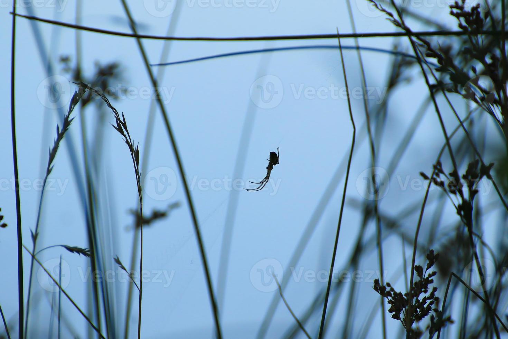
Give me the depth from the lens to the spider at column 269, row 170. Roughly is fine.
17cm
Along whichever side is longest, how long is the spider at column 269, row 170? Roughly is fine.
2cm
